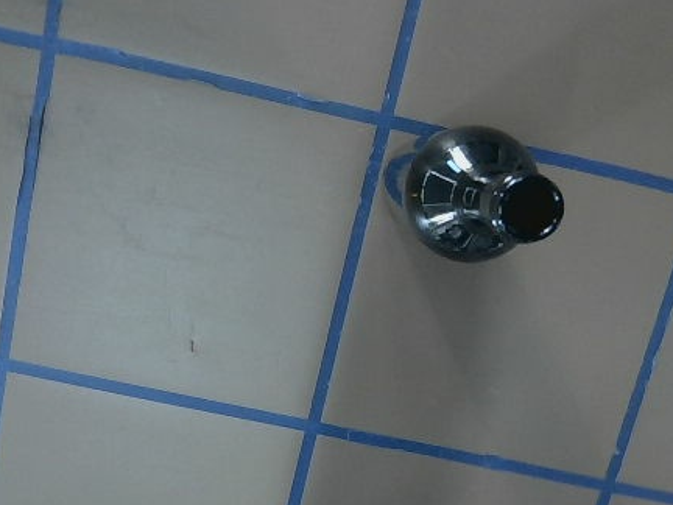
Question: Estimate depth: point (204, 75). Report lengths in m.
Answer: 0.512

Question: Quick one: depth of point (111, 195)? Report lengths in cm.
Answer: 52.2

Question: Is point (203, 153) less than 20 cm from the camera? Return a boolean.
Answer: False

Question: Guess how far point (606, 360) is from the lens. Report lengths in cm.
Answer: 55.5

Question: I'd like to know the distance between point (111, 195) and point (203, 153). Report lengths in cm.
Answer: 7.4

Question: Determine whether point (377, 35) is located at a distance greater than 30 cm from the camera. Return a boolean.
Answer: True

